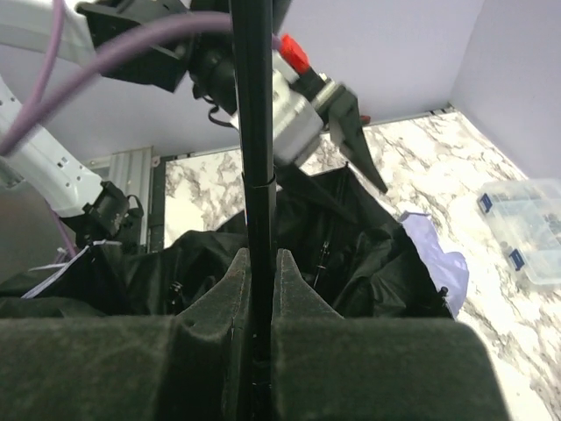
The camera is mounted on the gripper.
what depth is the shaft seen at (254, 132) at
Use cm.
Approx. 7.7 cm.

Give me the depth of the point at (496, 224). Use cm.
Approx. 57.7 cm.

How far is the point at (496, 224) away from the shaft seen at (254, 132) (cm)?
Approx. 62.2 cm.

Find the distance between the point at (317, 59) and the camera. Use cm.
Approx. 72.4 cm.

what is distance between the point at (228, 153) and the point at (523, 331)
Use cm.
Approx. 62.6 cm.

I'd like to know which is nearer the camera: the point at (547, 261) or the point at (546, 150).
The point at (547, 261).

